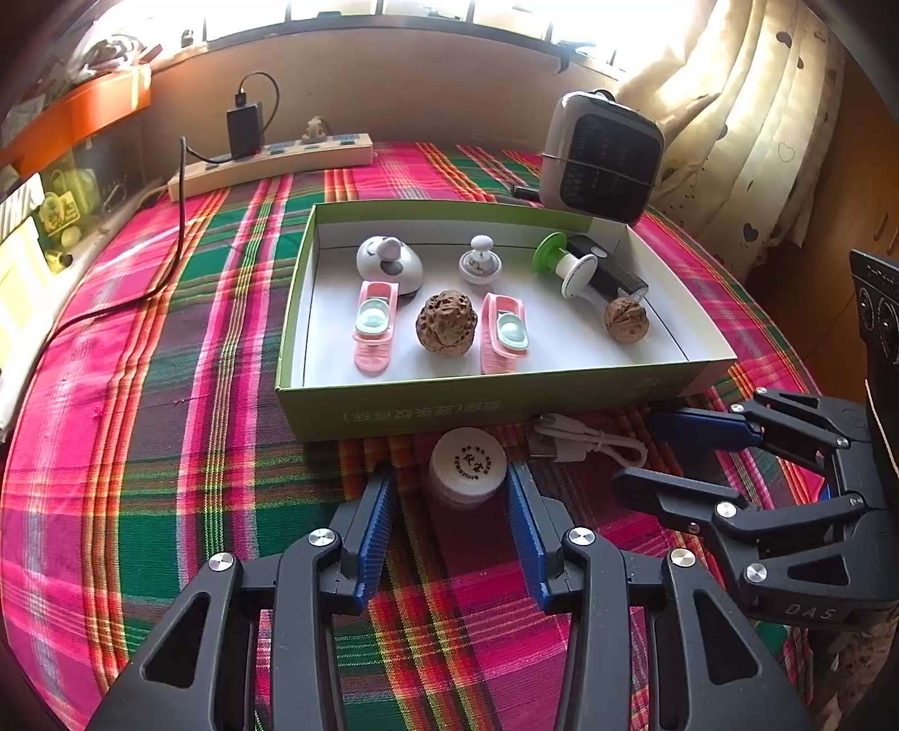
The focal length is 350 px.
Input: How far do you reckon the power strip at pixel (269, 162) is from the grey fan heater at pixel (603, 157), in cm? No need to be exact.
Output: Roughly 34 cm
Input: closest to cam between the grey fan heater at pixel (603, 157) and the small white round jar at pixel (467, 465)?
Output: The small white round jar
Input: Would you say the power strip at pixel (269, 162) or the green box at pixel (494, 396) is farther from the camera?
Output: The power strip
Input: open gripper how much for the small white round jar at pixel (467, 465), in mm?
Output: Roughly 26 mm
